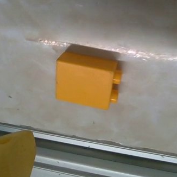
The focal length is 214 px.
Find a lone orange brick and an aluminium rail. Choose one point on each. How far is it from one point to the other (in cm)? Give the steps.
Lone orange brick: pixel (86, 80), depth ≈ 14.0 cm
Aluminium rail: pixel (101, 155), depth ≈ 19.7 cm
Offset across the image ≈ 7.6 cm
Depth offset = 19.7 - 14.0 = 5.7 cm
Total distance = √(offset across the image² + depth offset²) = √(7.6² + 5.7²) = 9.5 cm
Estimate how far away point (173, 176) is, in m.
0.190
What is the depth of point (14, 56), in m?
0.160
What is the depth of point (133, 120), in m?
0.166
